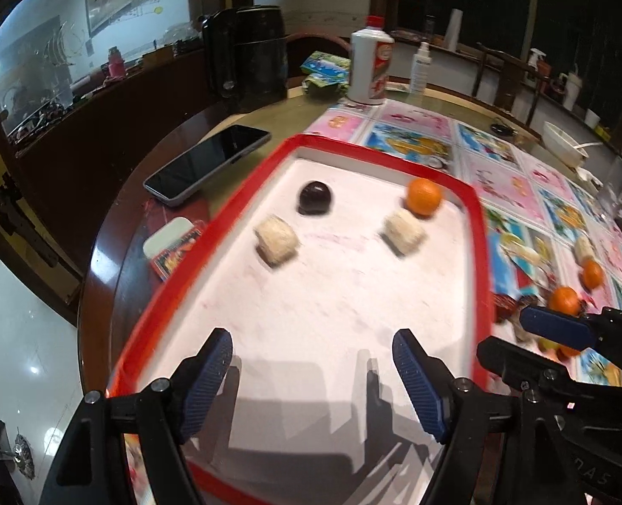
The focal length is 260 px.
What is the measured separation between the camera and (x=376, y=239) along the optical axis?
0.691 ft

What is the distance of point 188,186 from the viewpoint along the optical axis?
248mm

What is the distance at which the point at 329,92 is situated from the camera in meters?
0.471

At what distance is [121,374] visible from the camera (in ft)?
0.365

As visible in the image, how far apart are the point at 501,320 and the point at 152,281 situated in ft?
0.962

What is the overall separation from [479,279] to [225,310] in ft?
0.625

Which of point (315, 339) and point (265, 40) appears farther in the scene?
point (265, 40)

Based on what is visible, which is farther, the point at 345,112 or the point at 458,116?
the point at 458,116

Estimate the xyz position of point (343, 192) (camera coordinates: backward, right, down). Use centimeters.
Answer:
(-24.6, 3.1, -5.8)

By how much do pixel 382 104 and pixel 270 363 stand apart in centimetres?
49.7

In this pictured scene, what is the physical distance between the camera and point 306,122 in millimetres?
367

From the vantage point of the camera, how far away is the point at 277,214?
225mm

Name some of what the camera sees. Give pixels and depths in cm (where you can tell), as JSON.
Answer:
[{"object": "white bowl", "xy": [564, 140]}, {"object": "red-rimmed white tray", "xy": [174, 288], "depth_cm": 15.3}, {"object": "white bottle", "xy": [367, 65], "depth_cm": 37.3}, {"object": "spray bottle", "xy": [420, 68], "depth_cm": 51.1}, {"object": "black kettle", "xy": [250, 55], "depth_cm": 39.5}, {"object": "small card box", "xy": [173, 247], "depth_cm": 21.4}]

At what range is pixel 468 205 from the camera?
23.0cm

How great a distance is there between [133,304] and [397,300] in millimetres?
209

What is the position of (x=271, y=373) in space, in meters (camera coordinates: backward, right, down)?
(-0.144, -0.024, 0.072)

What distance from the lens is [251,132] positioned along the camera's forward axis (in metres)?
0.320

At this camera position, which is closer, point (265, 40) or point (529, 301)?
point (529, 301)
